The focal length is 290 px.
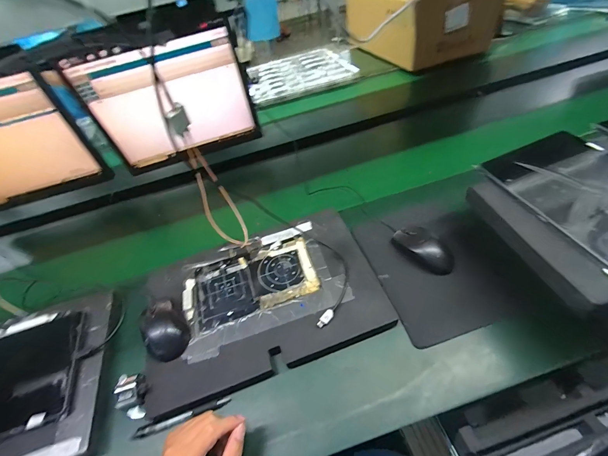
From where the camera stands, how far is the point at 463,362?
423mm

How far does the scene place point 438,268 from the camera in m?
0.519

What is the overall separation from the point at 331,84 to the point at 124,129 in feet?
2.334

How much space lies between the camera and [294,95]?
1059 millimetres

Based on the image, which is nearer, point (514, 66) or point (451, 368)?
point (451, 368)

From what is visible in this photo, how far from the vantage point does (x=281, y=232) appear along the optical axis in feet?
1.923

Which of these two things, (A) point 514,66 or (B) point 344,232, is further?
(A) point 514,66

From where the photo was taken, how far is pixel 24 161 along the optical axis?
750 millimetres

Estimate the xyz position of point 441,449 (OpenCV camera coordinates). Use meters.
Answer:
(0.261, 0.422, 0.562)

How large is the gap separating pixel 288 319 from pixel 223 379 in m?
0.123

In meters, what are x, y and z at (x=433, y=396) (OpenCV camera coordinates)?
(0.174, 0.227, 0.396)

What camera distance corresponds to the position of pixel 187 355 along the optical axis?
44.3 centimetres

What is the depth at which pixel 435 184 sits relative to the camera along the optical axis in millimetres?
642

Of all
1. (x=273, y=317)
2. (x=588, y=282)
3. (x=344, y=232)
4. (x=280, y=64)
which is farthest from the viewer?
(x=280, y=64)

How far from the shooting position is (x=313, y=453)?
0.386 meters

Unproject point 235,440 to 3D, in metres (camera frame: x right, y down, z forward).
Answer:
(-0.078, 0.243, 0.337)

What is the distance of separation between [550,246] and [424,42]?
2.919 ft

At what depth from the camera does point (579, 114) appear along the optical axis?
0.835m

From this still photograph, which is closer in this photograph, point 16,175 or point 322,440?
point 322,440

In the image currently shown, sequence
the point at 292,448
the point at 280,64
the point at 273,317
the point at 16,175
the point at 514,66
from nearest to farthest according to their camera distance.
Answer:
the point at 292,448 → the point at 273,317 → the point at 16,175 → the point at 514,66 → the point at 280,64

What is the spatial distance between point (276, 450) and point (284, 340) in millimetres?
136

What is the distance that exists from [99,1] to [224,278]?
405mm

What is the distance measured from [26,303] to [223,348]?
0.373 metres
